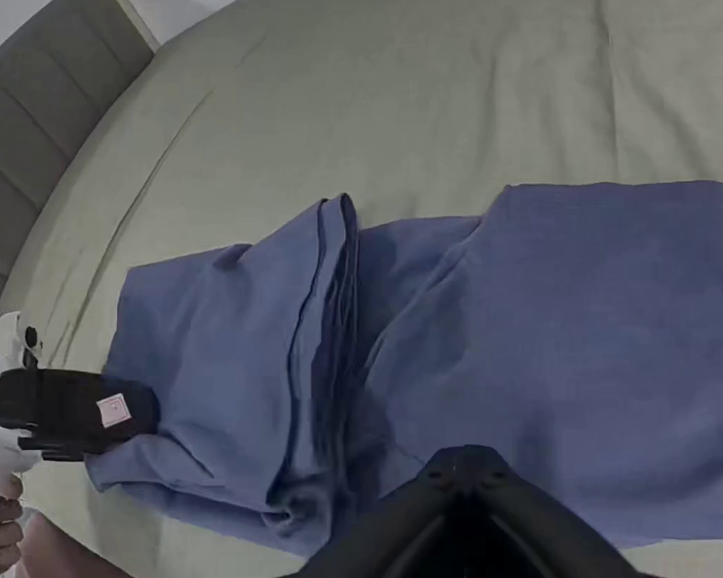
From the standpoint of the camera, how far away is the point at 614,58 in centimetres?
24.1

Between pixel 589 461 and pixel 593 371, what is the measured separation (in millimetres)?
32

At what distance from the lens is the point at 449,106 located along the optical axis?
28.0 cm

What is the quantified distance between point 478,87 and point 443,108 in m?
0.03

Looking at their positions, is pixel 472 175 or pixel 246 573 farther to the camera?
pixel 472 175

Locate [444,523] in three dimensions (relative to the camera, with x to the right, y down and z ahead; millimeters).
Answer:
(14, 47, 70)

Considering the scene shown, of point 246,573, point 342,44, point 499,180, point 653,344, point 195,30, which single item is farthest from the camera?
point 195,30

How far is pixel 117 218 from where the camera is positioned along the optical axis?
1.442 ft

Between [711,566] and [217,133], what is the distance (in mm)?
529

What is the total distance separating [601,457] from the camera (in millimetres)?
112

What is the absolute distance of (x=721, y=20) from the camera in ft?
0.72

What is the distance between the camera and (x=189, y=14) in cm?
97.4

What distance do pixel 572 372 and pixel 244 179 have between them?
30.6 centimetres

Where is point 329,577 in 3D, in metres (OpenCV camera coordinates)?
(-0.008, 0.046, 0.055)

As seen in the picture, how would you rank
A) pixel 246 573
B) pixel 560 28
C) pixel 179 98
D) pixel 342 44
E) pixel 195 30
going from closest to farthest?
pixel 246 573 < pixel 560 28 < pixel 342 44 < pixel 179 98 < pixel 195 30

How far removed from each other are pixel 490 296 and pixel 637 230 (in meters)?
0.07

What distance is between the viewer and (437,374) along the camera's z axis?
15.7cm

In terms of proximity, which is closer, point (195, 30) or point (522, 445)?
point (522, 445)

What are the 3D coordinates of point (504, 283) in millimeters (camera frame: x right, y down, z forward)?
(57, -2, 156)

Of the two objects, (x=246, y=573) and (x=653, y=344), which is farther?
(x=246, y=573)

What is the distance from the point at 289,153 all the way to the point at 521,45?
8.75 inches

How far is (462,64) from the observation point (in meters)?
0.30

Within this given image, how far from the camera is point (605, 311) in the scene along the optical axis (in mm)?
128
